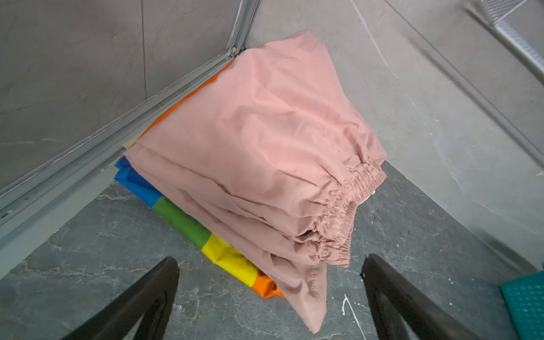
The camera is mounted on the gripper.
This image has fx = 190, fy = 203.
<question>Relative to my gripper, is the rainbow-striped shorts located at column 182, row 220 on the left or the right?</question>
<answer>left</answer>
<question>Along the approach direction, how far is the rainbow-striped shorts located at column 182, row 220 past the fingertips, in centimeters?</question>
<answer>10.0 cm</answer>
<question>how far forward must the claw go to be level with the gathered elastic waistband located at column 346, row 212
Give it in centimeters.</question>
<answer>12.0 cm</answer>
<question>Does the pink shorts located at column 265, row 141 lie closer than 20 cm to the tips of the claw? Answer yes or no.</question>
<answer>yes</answer>
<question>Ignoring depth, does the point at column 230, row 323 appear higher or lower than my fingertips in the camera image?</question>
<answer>lower</answer>
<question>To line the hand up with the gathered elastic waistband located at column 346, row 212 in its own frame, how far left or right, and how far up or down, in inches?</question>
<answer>3.7 in to the right and 2.6 in down</answer>
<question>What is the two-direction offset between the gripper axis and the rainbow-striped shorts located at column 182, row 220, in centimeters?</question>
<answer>9.5 cm to the left and 5.8 cm down</answer>
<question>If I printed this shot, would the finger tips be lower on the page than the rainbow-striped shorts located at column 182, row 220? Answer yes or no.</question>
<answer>yes</answer>
